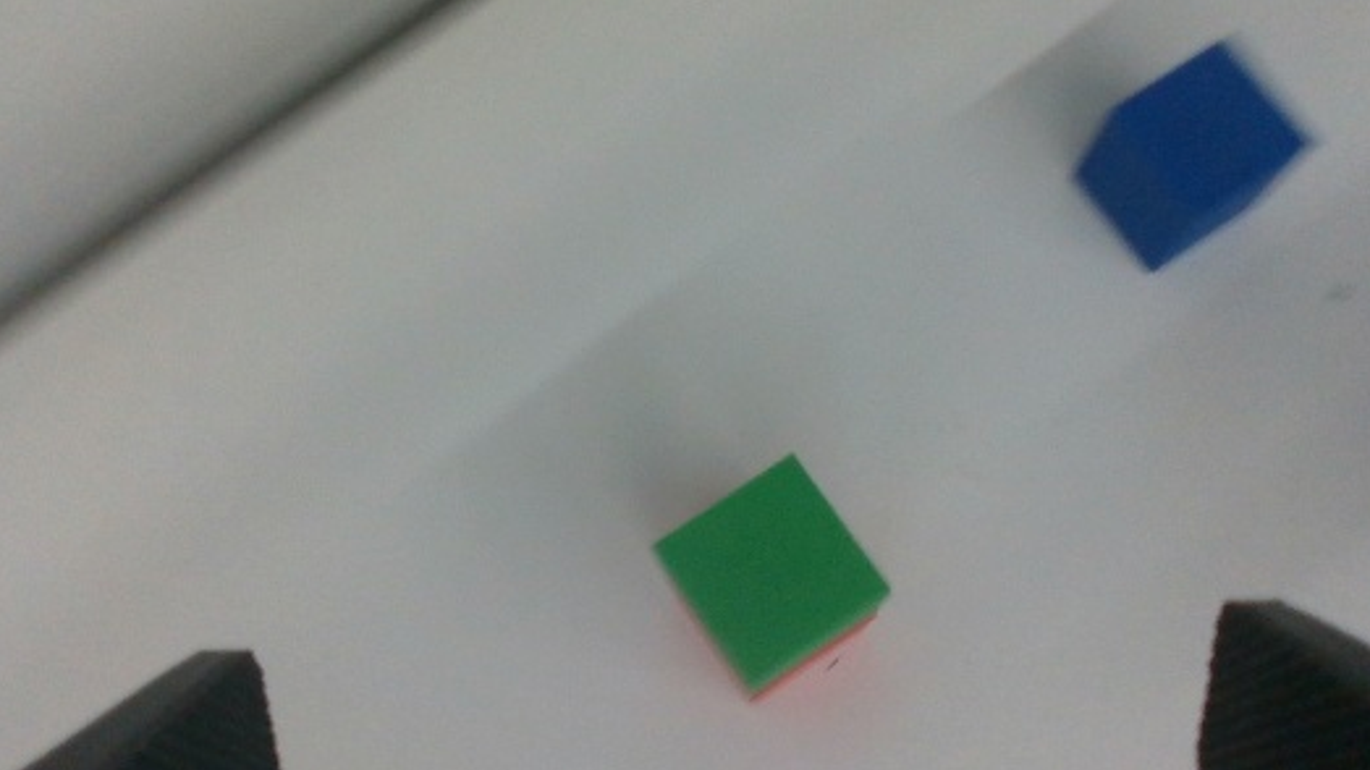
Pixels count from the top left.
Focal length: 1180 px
width of the green cube seen at (781,585) (cm)? Tell me briefly.
Something like 5 cm.
Between the blue cube seen at (1195,145) and the green cube seen at (781,585), what's closest to the camera? Tell me briefly.
The green cube.
